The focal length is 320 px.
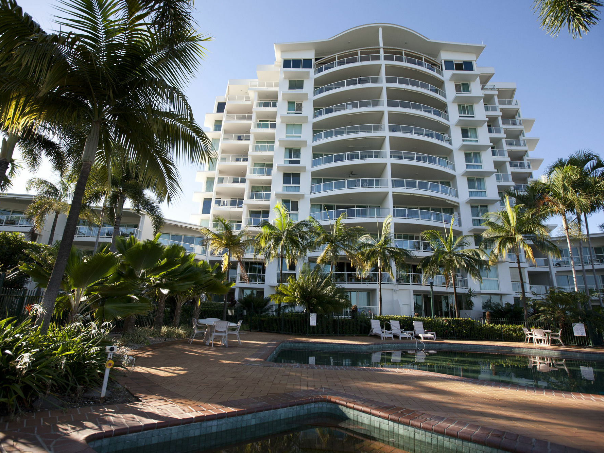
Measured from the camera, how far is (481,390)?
648cm

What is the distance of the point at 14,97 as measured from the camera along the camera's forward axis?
527 cm

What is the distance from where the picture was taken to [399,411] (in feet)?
15.3

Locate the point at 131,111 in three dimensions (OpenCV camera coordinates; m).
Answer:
(-3.28, -2.20, 5.97)

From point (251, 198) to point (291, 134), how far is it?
732cm

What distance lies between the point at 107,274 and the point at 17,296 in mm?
2689

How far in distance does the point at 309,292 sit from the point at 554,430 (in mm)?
13086

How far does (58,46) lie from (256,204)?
25.3 m

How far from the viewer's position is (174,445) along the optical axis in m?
3.74

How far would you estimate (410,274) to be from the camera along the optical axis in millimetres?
24215

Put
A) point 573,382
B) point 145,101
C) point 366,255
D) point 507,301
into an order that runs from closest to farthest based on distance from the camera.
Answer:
point 145,101 < point 573,382 < point 366,255 < point 507,301

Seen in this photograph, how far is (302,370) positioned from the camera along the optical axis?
7695mm

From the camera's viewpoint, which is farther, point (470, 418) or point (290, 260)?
point (290, 260)

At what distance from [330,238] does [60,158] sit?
47.7 ft

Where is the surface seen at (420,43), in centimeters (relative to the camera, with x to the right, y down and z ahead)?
(1177, -1826, 3200)

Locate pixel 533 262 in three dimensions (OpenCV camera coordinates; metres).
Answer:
(14.68, 2.29, 20.55)

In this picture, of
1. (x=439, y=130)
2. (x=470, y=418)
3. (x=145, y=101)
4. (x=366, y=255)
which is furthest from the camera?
(x=439, y=130)

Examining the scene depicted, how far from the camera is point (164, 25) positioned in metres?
5.56

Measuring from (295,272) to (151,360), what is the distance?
19393mm

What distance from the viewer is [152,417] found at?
3.89 meters

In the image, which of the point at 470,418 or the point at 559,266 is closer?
the point at 470,418

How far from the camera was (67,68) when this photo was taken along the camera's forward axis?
4984mm

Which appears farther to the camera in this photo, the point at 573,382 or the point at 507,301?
the point at 507,301
